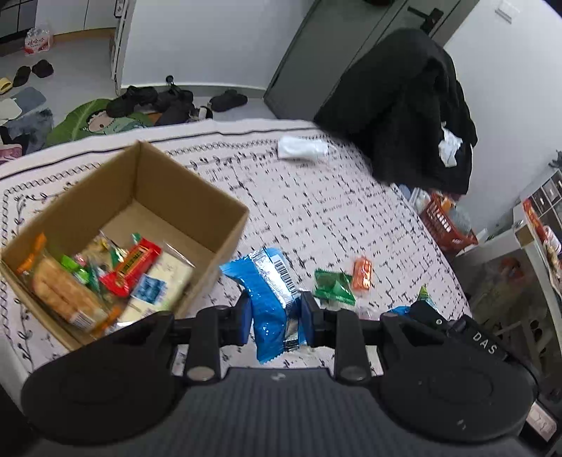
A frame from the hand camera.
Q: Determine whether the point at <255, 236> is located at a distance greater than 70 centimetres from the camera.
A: Nope
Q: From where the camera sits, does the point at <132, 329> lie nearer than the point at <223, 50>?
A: Yep
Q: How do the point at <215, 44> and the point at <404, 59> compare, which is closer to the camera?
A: The point at <404, 59>
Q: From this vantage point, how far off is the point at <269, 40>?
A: 117.3 centimetres
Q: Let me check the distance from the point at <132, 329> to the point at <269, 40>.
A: 157.2 centimetres
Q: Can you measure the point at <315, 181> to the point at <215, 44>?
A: 112.5 centimetres
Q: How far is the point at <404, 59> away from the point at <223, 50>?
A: 108.0 centimetres
